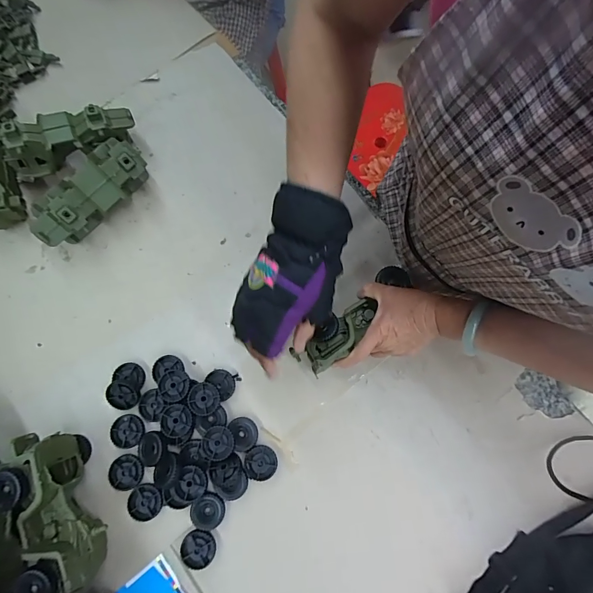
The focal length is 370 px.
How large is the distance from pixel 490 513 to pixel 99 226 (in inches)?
28.28

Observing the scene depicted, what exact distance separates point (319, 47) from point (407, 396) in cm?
44.3

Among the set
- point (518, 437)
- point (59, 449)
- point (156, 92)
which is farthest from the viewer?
point (156, 92)

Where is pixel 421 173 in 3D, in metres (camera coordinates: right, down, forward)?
(0.089, -0.088, 0.264)

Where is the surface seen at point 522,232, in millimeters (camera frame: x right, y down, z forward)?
(135, -38, 220)

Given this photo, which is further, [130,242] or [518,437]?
[130,242]

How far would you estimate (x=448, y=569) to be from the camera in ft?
1.596

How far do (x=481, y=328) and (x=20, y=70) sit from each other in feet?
2.826

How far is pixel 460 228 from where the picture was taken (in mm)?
272

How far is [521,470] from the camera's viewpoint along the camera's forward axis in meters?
0.503

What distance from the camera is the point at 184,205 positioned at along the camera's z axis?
2.004 ft

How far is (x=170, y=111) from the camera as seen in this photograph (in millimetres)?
651

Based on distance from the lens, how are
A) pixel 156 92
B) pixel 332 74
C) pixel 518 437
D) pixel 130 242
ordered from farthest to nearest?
pixel 156 92, pixel 130 242, pixel 518 437, pixel 332 74

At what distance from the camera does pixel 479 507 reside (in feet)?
1.650

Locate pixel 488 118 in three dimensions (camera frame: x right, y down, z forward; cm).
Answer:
(10.1, -9.3, 19.4)

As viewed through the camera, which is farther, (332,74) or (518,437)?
(518,437)

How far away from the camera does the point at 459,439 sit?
522 mm

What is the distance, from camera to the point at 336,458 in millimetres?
515

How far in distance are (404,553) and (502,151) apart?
0.512 meters

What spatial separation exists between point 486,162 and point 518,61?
0.050 metres

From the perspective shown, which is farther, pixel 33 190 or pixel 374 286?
pixel 33 190

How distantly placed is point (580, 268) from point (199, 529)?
51.5cm

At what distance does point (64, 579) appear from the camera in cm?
41.3
